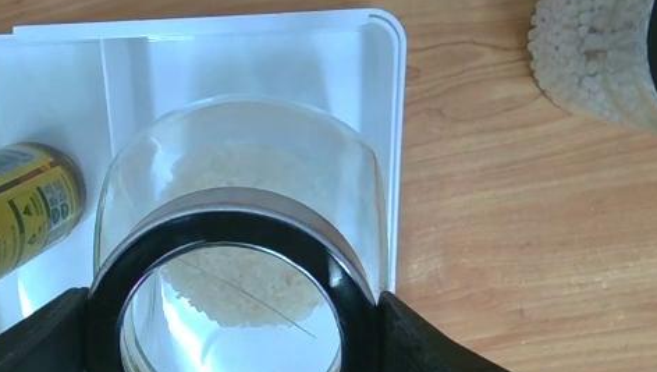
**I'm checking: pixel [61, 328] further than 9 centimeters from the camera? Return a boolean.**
True

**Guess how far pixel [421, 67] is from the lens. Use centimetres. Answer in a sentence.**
From the lens, pixel [421, 67] is about 24.9 centimeters away.

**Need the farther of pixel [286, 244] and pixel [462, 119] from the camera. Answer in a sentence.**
As for pixel [286, 244] and pixel [462, 119], the farther away is pixel [462, 119].

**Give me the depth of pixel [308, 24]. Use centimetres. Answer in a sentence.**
Pixel [308, 24] lies at roughly 20.4 centimeters from the camera.

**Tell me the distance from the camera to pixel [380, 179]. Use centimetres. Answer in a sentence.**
Pixel [380, 179] appears at a camera distance of 21.6 centimeters.

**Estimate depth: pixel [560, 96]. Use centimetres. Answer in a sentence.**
The z-distance from the camera to pixel [560, 96] is 23.6 centimeters.

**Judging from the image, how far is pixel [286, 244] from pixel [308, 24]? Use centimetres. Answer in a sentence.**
distance from pixel [286, 244] to pixel [308, 24] is roughly 10.1 centimeters

